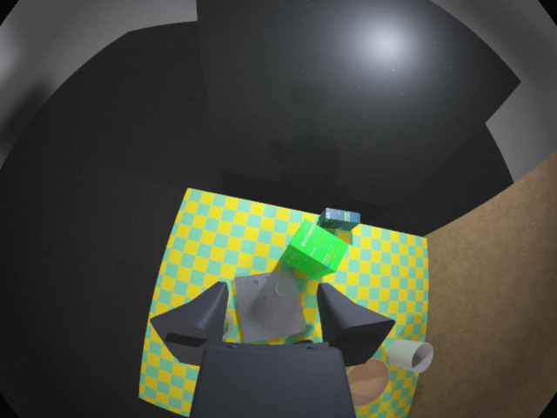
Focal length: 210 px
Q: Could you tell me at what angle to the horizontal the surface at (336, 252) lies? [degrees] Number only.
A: 0
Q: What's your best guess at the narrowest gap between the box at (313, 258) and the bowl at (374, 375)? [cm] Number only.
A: 24
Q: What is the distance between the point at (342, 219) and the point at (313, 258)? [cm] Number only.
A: 18
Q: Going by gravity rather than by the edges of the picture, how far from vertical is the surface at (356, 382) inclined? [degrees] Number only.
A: 90
